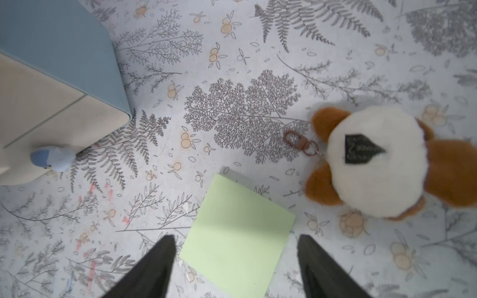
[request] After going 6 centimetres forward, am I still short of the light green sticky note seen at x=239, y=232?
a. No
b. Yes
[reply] a. No
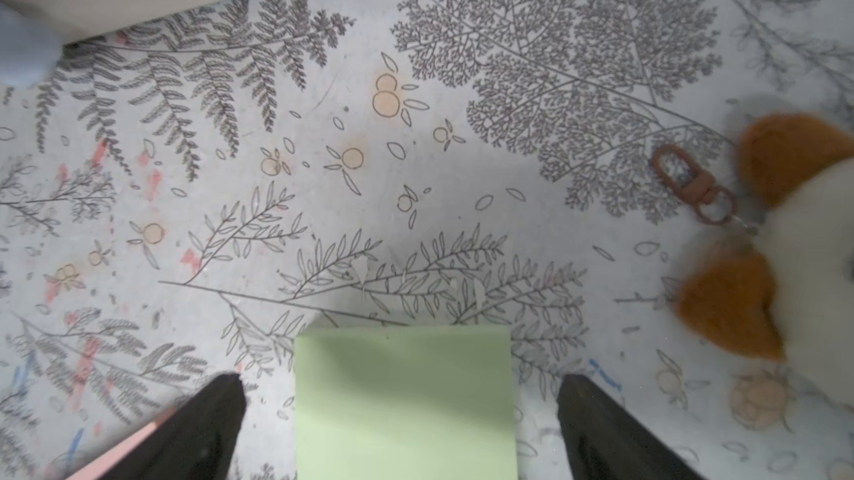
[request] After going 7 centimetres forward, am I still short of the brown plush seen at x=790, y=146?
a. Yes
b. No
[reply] b. No
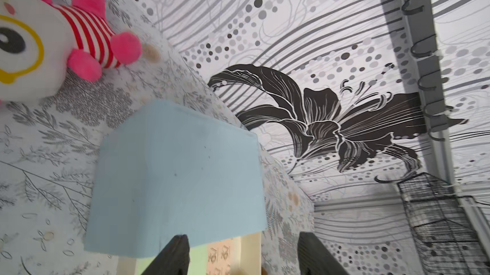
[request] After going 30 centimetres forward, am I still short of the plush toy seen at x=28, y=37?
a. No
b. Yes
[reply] a. No
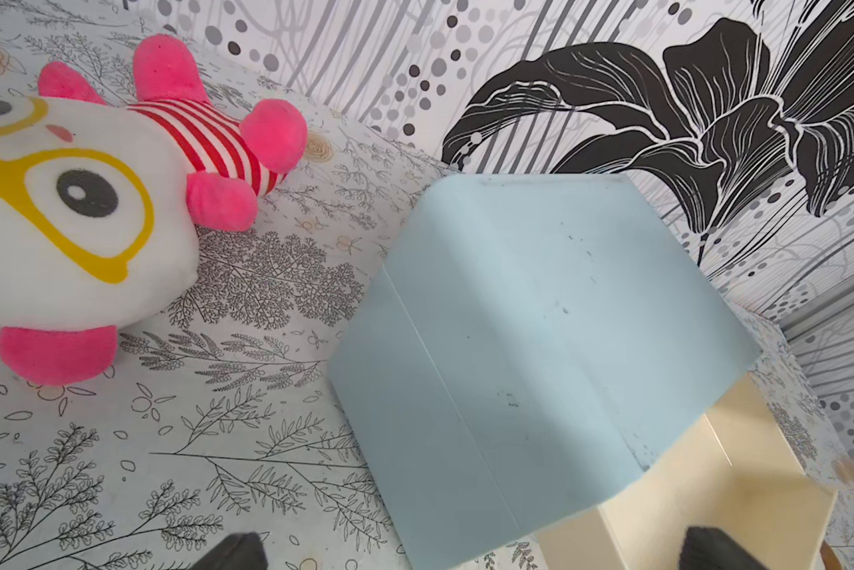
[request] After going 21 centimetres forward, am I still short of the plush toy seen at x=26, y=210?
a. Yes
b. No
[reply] b. No
